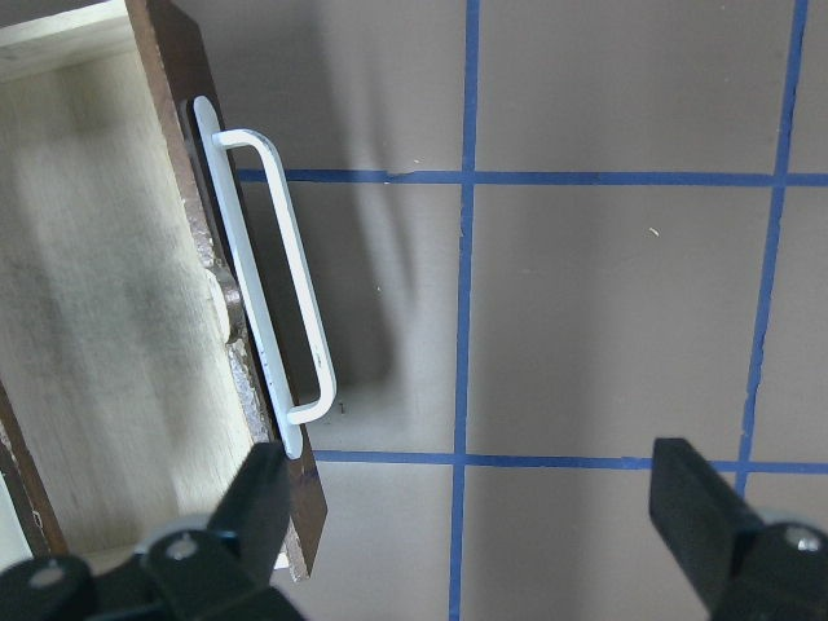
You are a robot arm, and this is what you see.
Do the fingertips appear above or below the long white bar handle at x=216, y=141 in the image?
below
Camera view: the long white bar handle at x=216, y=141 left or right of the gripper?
left
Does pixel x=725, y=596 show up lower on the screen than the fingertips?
yes
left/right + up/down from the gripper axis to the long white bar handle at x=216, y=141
left by 4.9 inches, up by 3.6 inches
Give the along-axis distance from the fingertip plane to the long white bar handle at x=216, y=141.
7.1 inches
